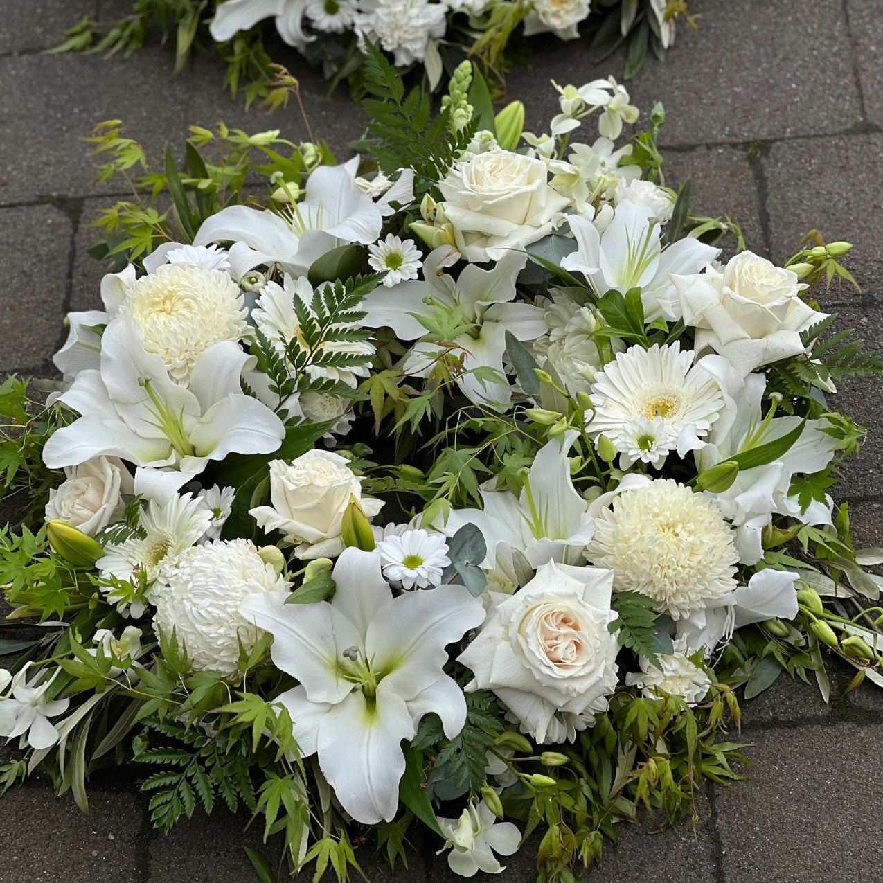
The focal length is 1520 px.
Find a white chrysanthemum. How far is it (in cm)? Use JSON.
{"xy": [667, 548], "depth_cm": 97.5}
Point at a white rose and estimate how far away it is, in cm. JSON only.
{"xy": [549, 648], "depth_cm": 94.4}
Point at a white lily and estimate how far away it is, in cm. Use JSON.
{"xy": [366, 674], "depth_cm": 98.1}
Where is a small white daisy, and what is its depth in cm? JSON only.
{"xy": [414, 558], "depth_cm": 96.2}
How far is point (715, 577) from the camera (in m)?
0.987
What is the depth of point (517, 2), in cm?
143.8
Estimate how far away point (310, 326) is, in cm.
103.3
